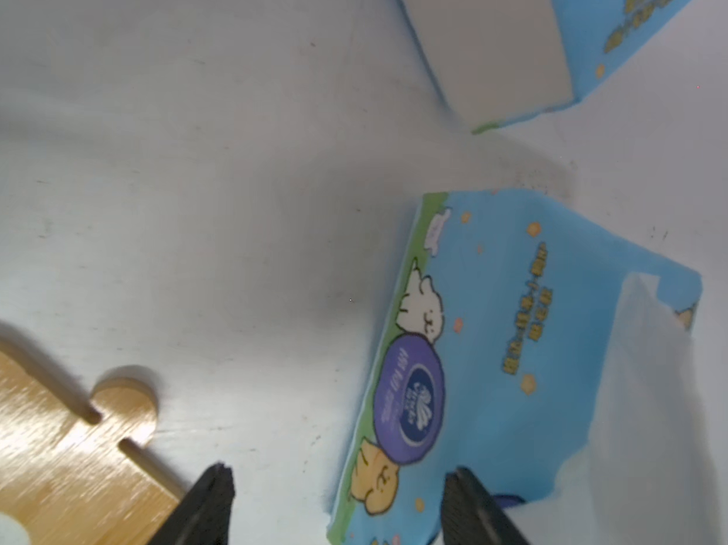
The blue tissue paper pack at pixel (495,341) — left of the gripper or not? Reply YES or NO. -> NO.
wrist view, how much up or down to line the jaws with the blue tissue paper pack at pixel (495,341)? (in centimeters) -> 1.9 up
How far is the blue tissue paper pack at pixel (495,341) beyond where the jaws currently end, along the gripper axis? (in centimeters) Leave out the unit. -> 2.9
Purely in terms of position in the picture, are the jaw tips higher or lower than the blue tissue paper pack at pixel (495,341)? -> Lower.
